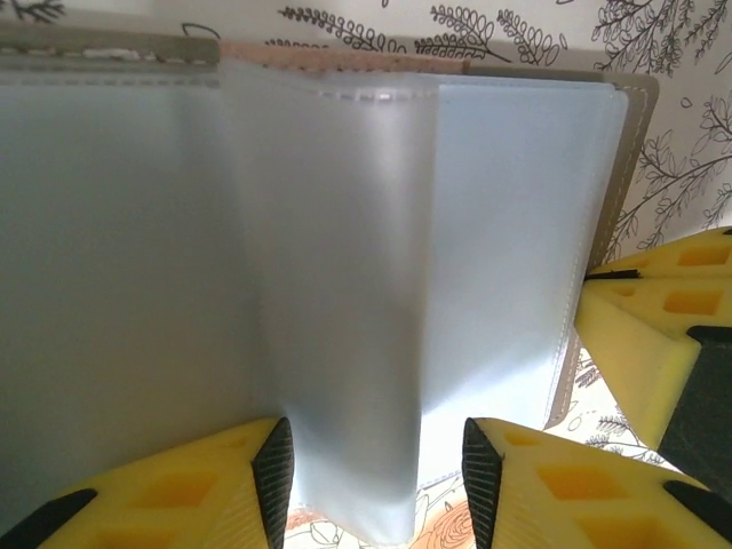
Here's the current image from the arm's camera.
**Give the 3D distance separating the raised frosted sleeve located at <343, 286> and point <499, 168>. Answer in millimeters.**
42 mm

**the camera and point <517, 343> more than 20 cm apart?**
no

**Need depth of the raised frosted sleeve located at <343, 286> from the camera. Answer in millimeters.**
75 mm

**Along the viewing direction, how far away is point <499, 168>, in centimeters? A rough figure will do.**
9 cm

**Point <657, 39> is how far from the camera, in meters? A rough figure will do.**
0.11 m

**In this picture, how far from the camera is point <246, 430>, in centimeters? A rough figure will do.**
8 cm

